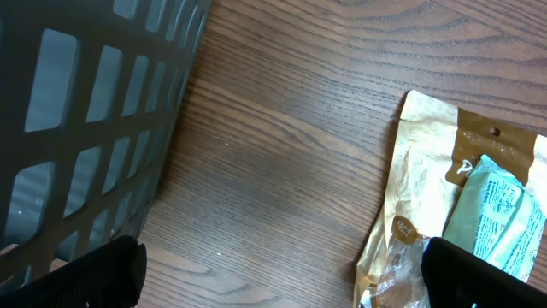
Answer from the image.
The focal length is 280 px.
Query: sideways offset the teal packet at (497,222) vs gripper
(in m) Roughly is fine.
Result: right by 0.16
Query: i need the depth for the teal packet at (497,222)
(in m) Roughly is fine.
Result: 0.19
